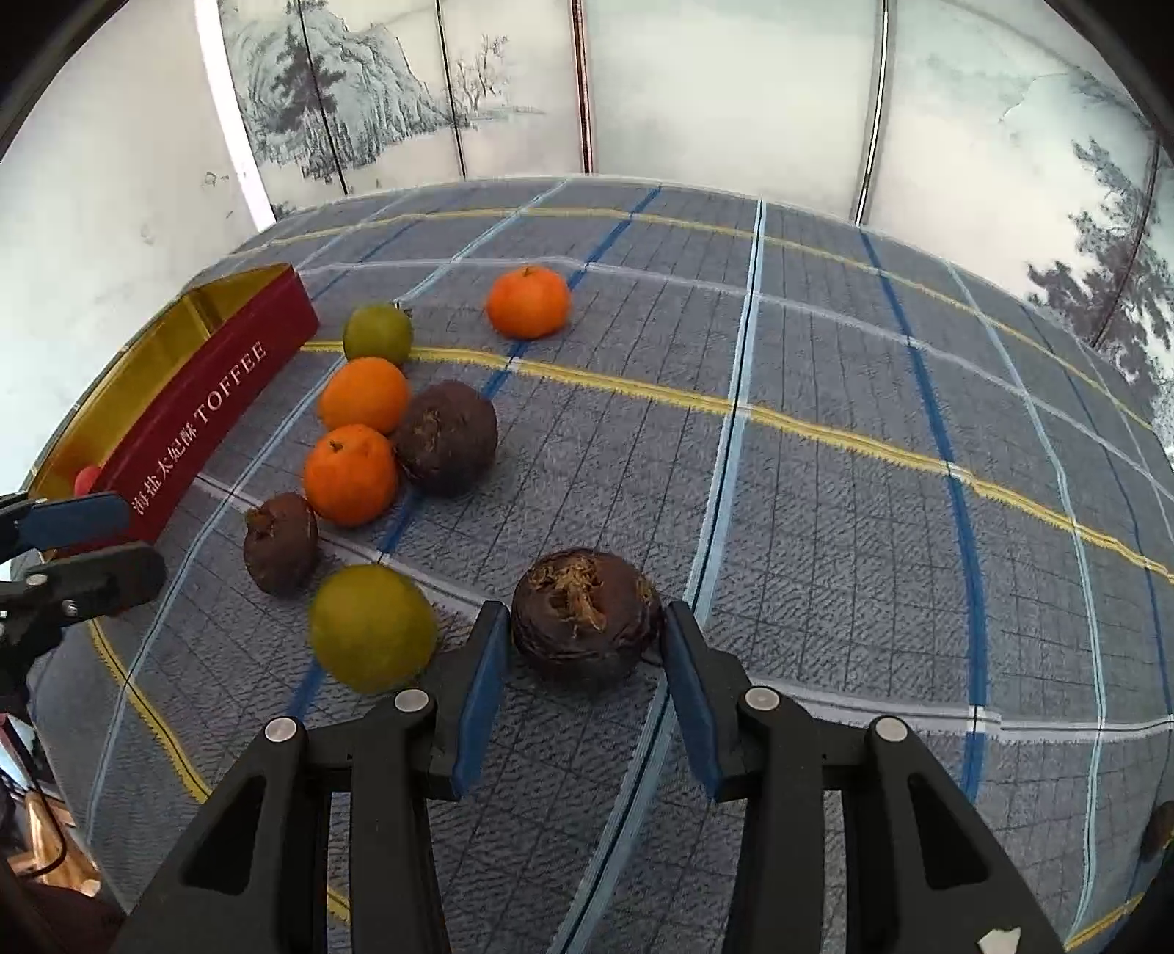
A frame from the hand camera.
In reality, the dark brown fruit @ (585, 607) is 1.4 inches wide.
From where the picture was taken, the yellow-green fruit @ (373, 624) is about 4.0 inches away.
